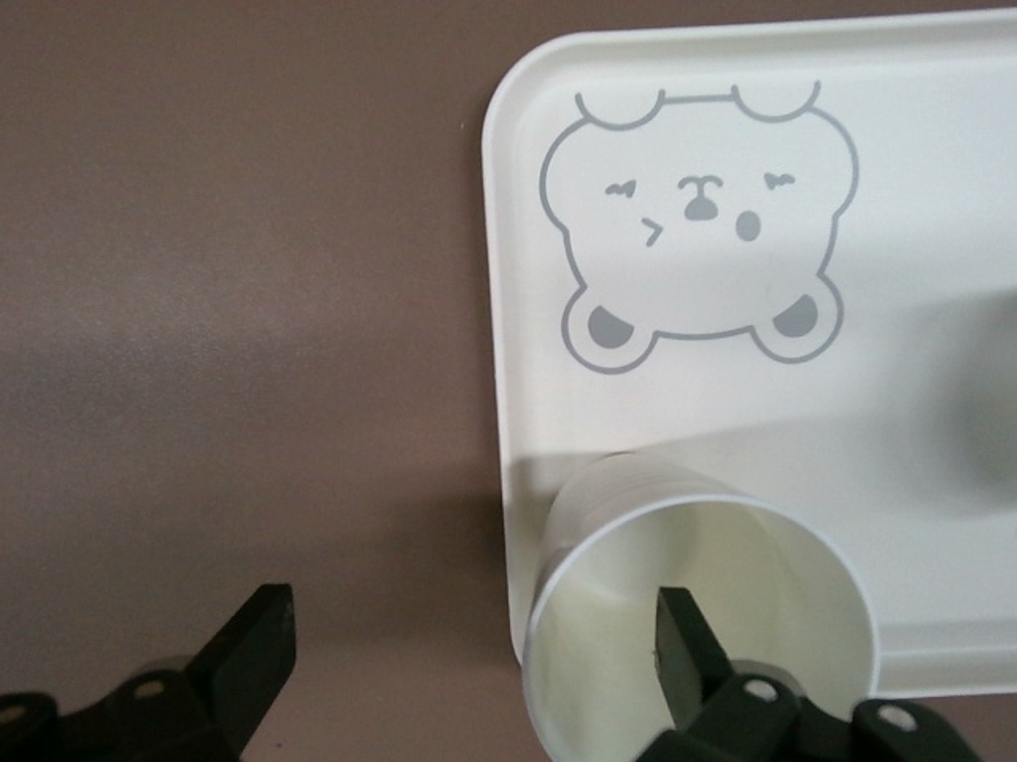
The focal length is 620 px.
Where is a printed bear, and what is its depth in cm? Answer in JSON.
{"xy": [696, 210], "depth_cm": 20.0}
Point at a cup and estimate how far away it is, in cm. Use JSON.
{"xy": [598, 659], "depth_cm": 20.0}
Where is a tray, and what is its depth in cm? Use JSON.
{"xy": [754, 223], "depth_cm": 20.1}
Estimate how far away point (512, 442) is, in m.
0.207
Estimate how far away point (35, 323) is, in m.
0.206
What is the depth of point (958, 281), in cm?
20.3
